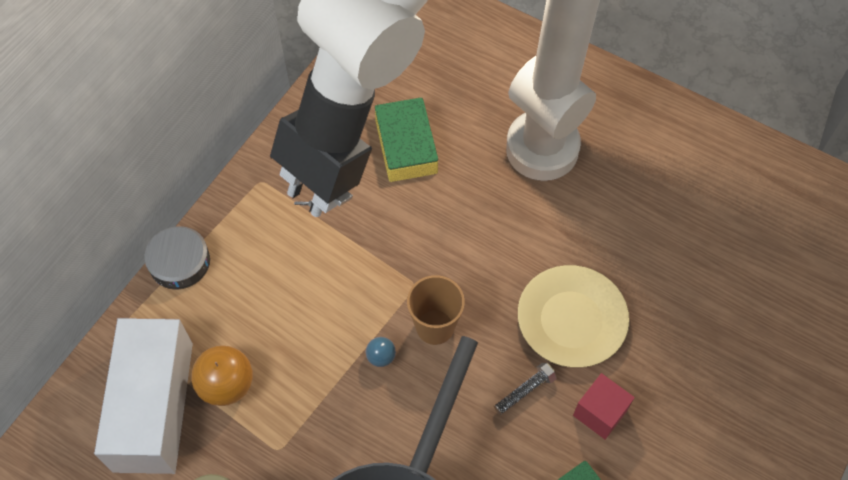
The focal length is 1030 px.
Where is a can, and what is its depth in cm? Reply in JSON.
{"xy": [177, 257], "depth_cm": 140.4}
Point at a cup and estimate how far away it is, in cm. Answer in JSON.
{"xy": [435, 308], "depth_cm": 139.7}
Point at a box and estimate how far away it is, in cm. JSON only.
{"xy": [144, 396], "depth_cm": 126.1}
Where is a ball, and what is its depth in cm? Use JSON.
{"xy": [380, 351], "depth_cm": 133.7}
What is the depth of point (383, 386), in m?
1.355
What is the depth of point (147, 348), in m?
1.290
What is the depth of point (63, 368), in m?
1.367
